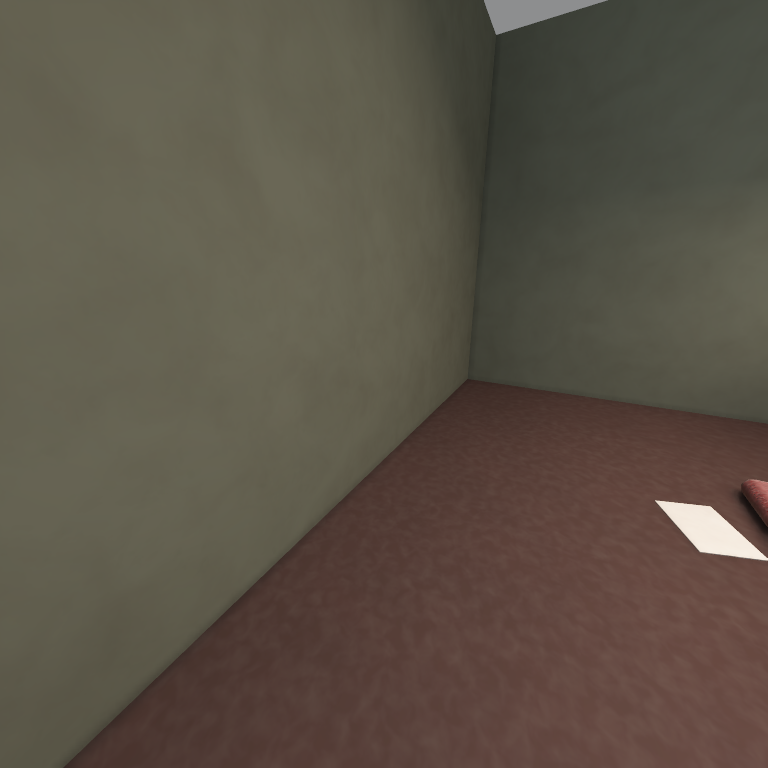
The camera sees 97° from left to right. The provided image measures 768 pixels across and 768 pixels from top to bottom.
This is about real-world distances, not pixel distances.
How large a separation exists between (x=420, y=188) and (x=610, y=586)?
1888 mm

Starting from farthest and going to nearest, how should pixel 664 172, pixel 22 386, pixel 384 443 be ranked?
pixel 664 172 → pixel 384 443 → pixel 22 386

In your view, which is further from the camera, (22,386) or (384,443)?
(384,443)

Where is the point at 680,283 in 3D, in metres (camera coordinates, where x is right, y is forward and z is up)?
(2.042, 2.322, 0.692)

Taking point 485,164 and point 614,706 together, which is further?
point 485,164

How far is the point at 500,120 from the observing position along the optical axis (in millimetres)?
2557

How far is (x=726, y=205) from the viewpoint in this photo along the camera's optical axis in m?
2.115

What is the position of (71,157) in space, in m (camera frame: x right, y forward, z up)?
(-0.535, 0.577, 0.388)

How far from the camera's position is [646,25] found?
81.37 inches

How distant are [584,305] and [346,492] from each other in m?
2.321

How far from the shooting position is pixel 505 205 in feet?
8.849

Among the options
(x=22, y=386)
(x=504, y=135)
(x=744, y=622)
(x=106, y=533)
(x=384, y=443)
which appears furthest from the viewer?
(x=504, y=135)

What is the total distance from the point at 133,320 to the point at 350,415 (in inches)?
36.21

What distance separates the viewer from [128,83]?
24.79 inches

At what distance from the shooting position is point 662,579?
45.05 inches

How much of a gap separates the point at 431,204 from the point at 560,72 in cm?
152.9

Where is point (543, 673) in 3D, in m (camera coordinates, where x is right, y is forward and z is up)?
(0.415, 0.877, -0.753)

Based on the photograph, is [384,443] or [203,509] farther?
[384,443]

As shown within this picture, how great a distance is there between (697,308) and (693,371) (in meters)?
0.447

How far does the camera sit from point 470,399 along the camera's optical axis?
2.739 m

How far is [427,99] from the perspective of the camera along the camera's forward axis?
1.668 meters

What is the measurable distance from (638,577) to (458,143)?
240.9 cm

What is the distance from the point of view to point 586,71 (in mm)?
2253
